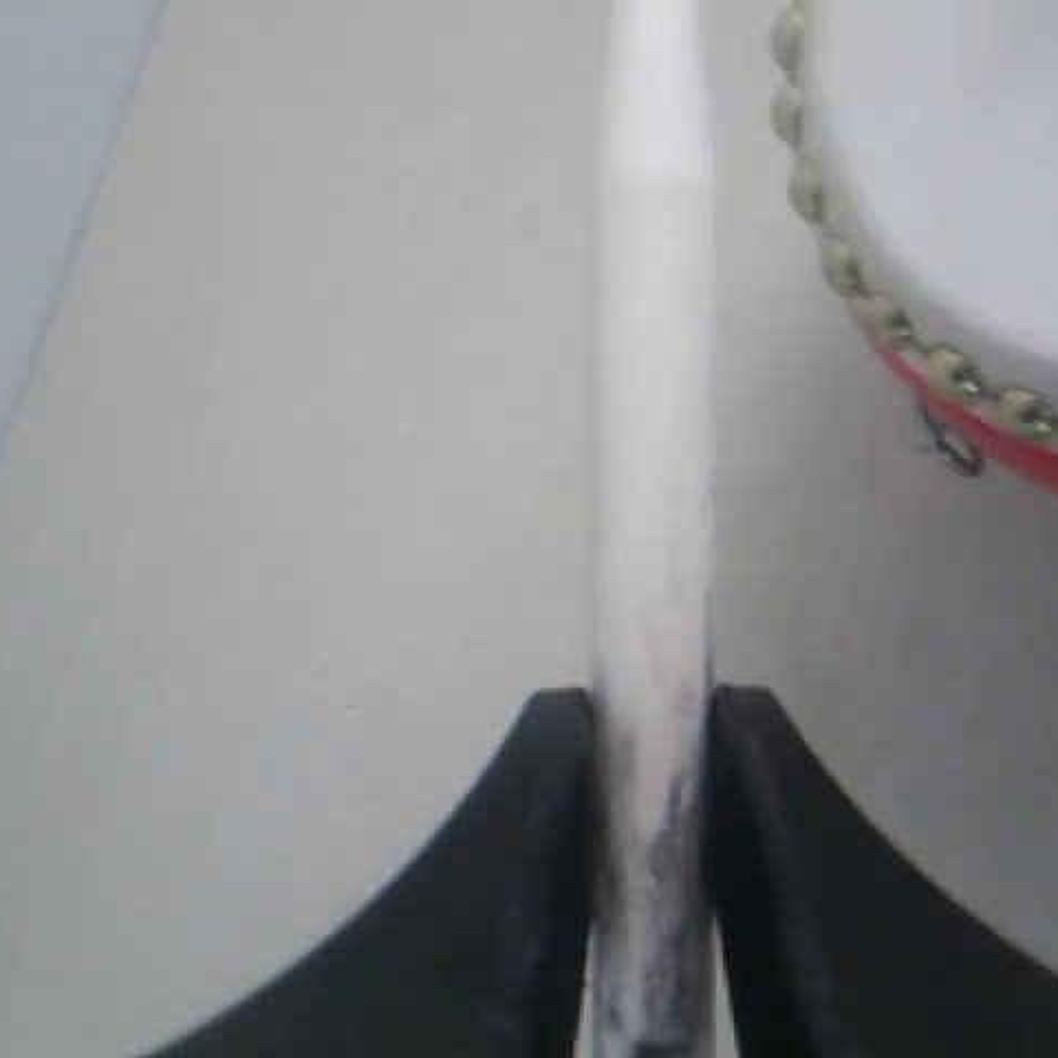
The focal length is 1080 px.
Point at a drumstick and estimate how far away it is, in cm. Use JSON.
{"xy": [653, 992], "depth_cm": 10.4}
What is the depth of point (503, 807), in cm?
8.9
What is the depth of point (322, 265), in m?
0.383
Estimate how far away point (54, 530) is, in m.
0.483
